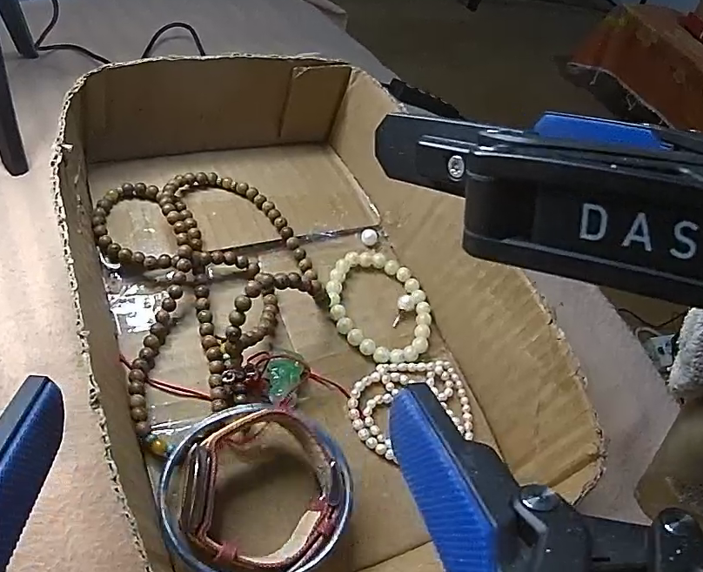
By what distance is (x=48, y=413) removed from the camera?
0.310 feet

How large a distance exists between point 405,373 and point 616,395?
0.151 meters

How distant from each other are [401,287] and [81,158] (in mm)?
182

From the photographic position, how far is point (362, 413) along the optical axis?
230mm

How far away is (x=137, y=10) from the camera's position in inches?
15.72

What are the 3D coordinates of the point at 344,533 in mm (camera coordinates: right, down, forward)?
(2, 98, 199)

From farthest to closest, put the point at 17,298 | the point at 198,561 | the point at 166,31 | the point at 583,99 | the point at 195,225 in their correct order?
the point at 583,99 → the point at 166,31 → the point at 195,225 → the point at 17,298 → the point at 198,561

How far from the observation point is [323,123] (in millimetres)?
327

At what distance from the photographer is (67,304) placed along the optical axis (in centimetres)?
22.3

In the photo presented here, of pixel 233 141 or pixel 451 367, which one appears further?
pixel 233 141

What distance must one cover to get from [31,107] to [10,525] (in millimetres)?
317

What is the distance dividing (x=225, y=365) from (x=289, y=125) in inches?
6.43

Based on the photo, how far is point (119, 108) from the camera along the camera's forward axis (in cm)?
25.6

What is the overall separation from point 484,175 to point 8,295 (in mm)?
223

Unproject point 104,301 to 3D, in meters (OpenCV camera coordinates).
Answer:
(-0.105, 0.008, 0.213)

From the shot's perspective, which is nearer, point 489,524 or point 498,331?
point 489,524

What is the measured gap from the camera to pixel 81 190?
229mm

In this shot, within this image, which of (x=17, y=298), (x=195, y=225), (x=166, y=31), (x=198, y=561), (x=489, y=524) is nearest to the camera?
(x=489, y=524)

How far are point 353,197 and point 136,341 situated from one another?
0.154 metres

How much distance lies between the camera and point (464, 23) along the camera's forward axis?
1.482 meters

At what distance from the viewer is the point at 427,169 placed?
13.6cm

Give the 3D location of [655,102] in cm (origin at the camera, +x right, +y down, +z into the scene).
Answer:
(89.9, -48.1, 129.1)
